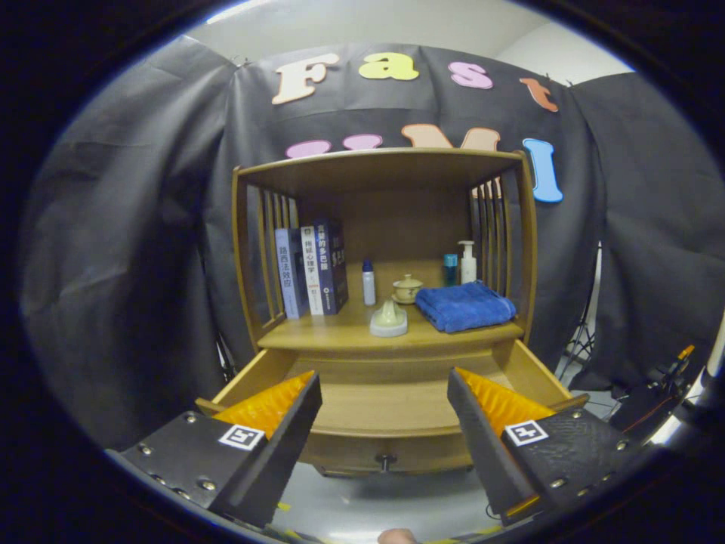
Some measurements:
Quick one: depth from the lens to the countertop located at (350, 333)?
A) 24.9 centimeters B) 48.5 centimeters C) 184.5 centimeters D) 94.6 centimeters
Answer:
B) 48.5 centimeters
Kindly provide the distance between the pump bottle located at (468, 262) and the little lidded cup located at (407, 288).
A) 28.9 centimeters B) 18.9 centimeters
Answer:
B) 18.9 centimeters
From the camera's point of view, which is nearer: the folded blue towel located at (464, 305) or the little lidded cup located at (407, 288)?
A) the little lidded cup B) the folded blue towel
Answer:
B) the folded blue towel
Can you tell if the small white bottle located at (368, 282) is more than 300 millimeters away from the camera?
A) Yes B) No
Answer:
A) Yes
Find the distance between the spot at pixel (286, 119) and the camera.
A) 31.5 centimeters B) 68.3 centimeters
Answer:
B) 68.3 centimeters
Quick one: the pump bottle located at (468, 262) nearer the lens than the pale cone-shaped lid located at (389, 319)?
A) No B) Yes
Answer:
A) No
